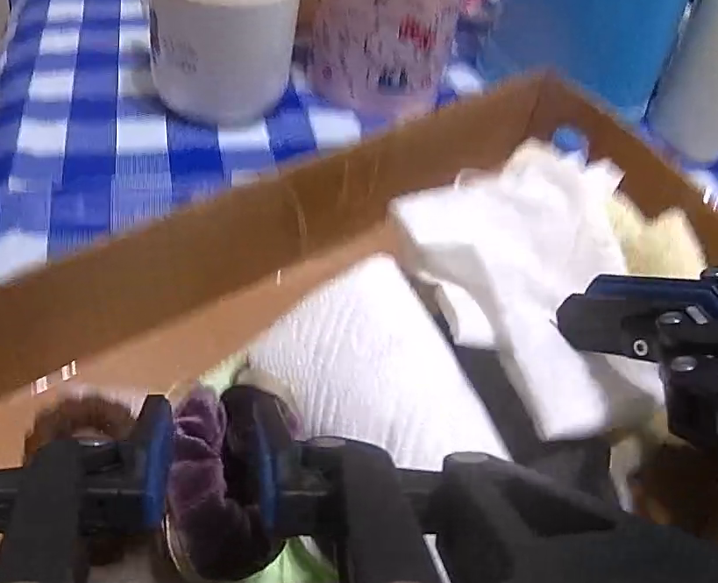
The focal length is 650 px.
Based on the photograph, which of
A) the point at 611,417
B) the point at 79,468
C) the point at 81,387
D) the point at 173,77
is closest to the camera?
the point at 79,468

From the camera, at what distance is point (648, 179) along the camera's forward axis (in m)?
0.315

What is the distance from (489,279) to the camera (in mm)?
219

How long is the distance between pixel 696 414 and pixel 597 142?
224 mm

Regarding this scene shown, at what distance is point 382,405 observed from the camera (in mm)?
181

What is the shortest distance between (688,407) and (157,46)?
0.984ft

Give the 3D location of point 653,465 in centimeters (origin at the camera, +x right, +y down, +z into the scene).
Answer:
(12.6, 7.2, 24.6)

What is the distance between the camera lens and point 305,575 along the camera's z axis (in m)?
0.178

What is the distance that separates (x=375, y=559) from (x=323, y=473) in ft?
0.108

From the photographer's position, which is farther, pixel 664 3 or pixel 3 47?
pixel 3 47

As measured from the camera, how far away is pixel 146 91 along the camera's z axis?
0.361m

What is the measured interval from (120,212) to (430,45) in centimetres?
19.7

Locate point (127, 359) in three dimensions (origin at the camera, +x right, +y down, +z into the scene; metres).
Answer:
(-0.088, 0.027, 0.238)

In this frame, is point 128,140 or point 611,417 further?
point 128,140

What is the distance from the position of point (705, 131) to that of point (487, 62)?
0.566ft

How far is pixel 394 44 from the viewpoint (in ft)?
1.136

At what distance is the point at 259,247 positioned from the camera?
25.8 centimetres

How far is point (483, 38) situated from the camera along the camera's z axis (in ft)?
1.576

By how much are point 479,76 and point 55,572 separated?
43.7cm

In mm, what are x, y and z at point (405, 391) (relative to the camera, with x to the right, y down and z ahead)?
(14, 28, 183)

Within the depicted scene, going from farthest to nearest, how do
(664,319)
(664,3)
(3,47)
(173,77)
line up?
(3,47)
(664,3)
(173,77)
(664,319)

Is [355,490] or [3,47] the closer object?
[355,490]

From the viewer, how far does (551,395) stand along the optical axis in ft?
0.641
